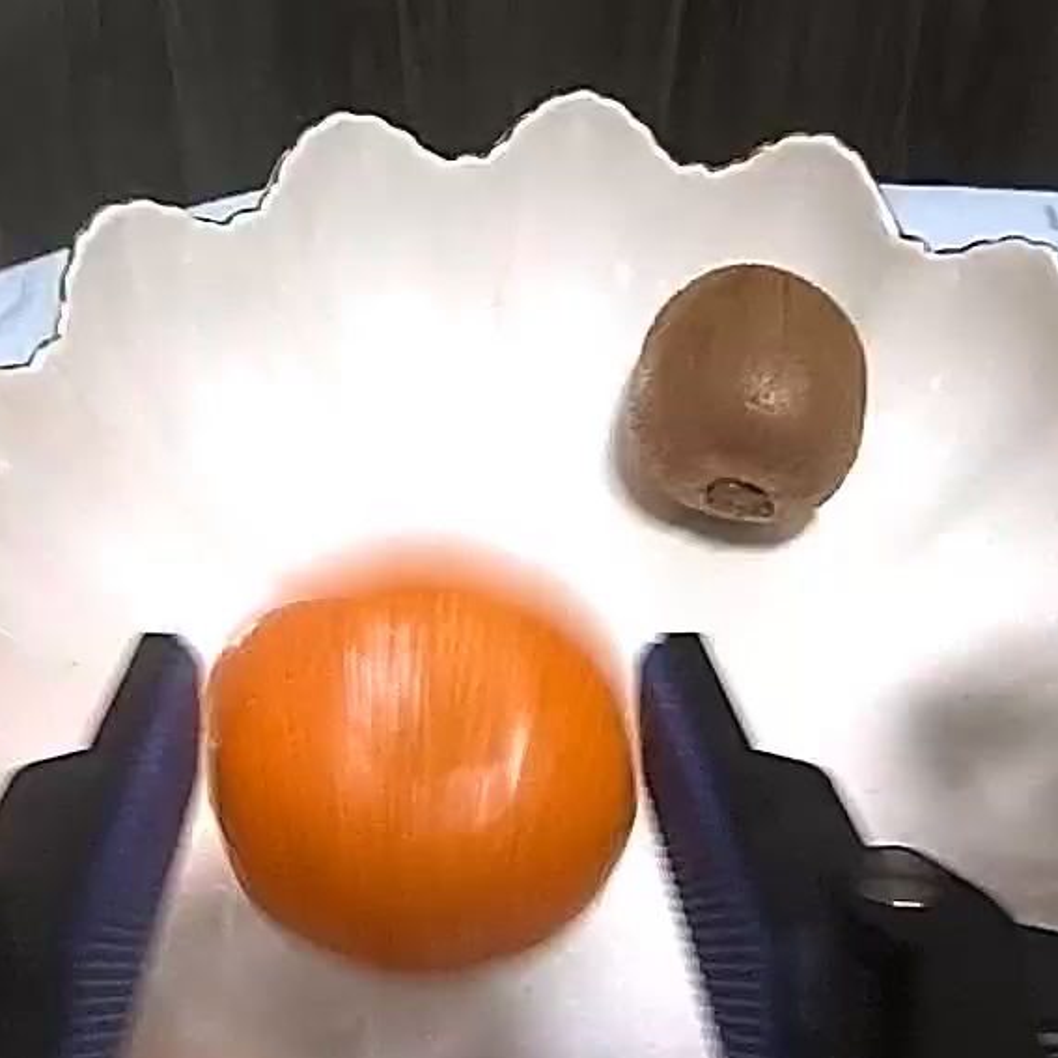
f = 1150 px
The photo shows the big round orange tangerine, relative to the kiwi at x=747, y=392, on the left.
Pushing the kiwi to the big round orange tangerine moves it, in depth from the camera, closer
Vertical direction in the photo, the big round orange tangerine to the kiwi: up.
